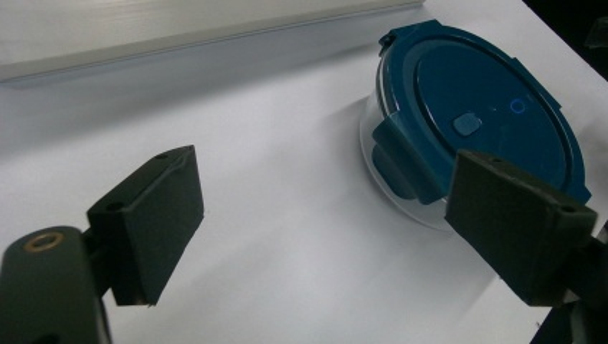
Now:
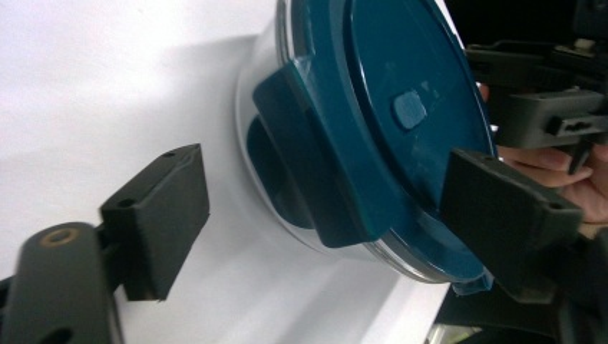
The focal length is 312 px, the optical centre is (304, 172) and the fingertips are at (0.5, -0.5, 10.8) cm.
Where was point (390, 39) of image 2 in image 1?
[450, 85]
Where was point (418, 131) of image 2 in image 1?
[475, 135]
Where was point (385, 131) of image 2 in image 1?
[448, 140]
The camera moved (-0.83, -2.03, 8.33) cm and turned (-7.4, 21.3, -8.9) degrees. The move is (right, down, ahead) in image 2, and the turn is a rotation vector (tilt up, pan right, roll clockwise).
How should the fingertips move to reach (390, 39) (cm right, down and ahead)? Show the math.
In image 1: (450, 85)
Lens distortion: small
With the camera's turn undone = (450, 85) rotated by (7.4, -21.3, 8.9) degrees = (341, 65)
Disparity in x = 341 - 390 = -49 px
Pixels from centre = 341 - 304 = 37 px
Depth = (focal length * move right - pixels from centre * move ahead) / disparity = (312 * (-0.83) - 37 * 8.33) / (-49) = (-258.96 - 308.21) / (-49) = -567.17 / (-49) = 11.6 cm
Right of the camera = (x - centre x) * depth / focal length = (390 - 304) * 11.6 / 312 = 3.2 cm
Down from the camera = (y - centre y) * depth / focal length = (39 - 172) * 11.6 / 312 = -4.9 cm
From the fingertips = (right, down, depth) - fingertips = (3.2, -4.9, 11.6) - (0.5, -0.5, 10.8) = (2.7, -4.4, 0.8) cm
Between the fingers? no
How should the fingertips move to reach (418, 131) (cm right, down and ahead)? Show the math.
In image 1: (475, 135)
Lens distortion: small
With the camera's turn undone = (475, 135) rotated by (7.4, -21.3, 8.9) degrees = (353, 116)
Disparity in x = 353 - 418 = -65 px
Pixels from centre = 353 - 304 = 49 px
Depth = (focal length * move right - pixels from centre * move ahead) / disparity = (312 * (-0.83) - 49 * 8.33) / (-65) = (-258.96 - 408.17) / (-65) = -667.13 / (-65) = 10.3 cm
Right of the camera = (x - centre x) * depth / focal length = (418 - 304) * 10.3 / 312 = 3.8 cm
Down from the camera = (y - centre y) * depth / focal length = (131 - 172) * 10.3 / 312 = -1.4 cm
From the fingertips = (right, down, depth) - fingertips = (3.8, -1.4, 10.3) - (0.5, -0.5, 10.8) = (3.3, -0.9, -0.5) cm
Between the fingers? maybe
